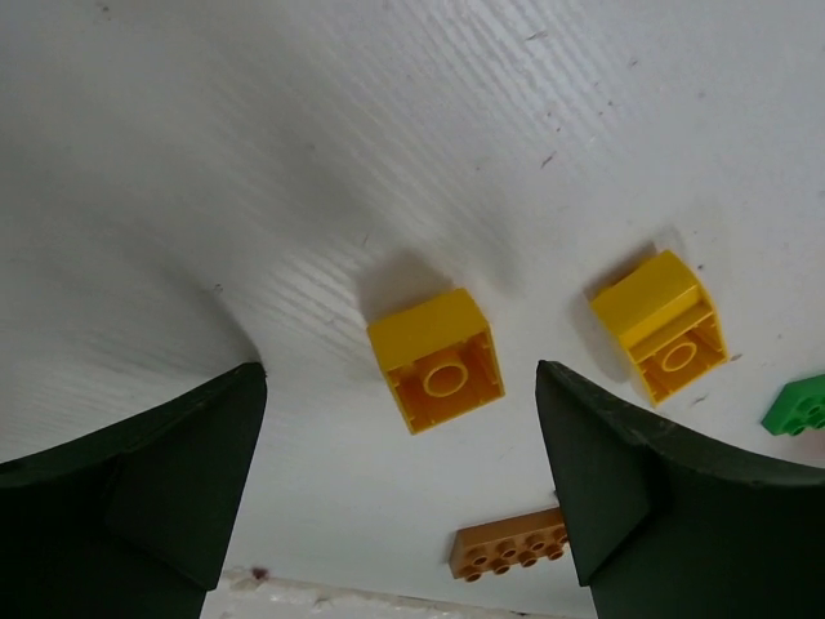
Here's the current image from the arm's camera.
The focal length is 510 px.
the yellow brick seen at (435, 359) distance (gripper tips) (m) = 0.015
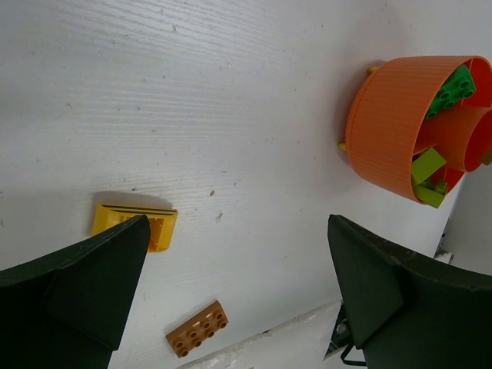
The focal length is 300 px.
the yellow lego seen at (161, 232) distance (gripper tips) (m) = 0.109
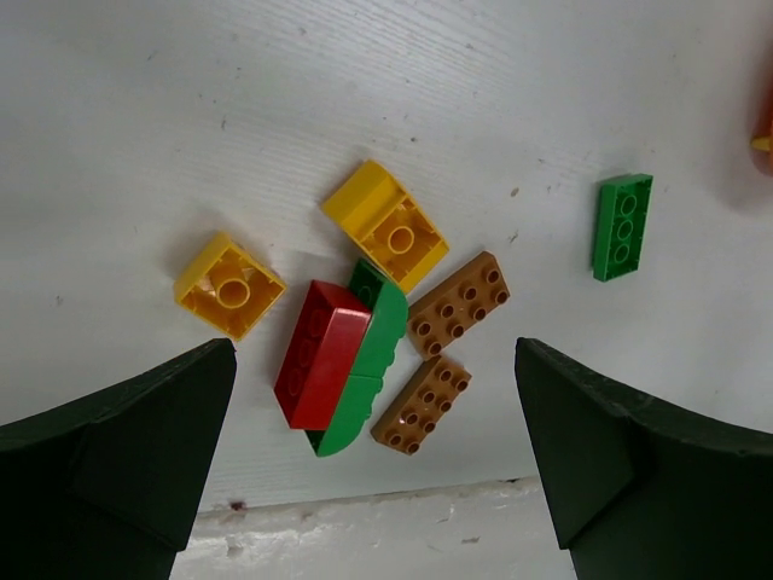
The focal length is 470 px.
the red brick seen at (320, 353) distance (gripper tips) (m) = 0.063
